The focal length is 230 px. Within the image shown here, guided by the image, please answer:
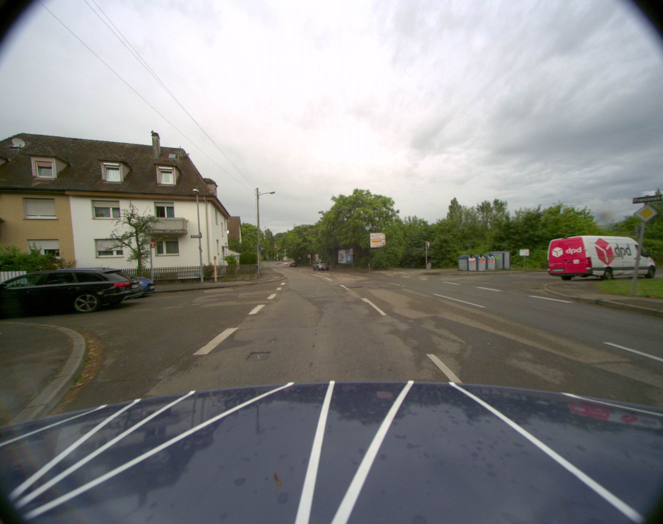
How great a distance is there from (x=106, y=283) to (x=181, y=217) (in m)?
12.4

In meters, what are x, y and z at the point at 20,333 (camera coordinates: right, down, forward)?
(-7.53, 1.65, 5.62)

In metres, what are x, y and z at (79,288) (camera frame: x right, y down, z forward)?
(-8.36, 0.80, 7.69)

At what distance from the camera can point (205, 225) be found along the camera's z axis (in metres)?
19.3

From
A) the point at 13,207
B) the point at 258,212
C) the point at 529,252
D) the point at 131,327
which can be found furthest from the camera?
the point at 258,212

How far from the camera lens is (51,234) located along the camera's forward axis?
53.9ft

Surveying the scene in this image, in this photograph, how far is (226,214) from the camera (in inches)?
1031

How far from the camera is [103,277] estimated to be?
815 cm

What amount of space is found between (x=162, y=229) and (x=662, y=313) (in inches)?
965

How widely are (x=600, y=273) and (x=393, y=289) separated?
11477mm

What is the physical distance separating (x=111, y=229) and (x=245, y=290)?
1263 centimetres

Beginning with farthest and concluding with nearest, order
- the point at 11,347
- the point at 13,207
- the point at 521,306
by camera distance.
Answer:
the point at 13,207
the point at 521,306
the point at 11,347

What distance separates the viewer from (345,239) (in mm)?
38092

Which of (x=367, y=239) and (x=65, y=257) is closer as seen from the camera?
(x=65, y=257)

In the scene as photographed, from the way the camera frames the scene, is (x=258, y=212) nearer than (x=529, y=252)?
No

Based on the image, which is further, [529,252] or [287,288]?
[529,252]

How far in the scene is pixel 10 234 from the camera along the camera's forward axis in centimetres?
1580

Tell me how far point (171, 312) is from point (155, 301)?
3197 mm

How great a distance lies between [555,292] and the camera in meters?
10.4

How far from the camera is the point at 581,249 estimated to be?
42.4 feet

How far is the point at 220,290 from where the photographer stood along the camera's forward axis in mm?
14286

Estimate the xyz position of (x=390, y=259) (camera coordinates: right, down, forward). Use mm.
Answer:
(7143, -654, 28674)

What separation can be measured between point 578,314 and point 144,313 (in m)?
13.6
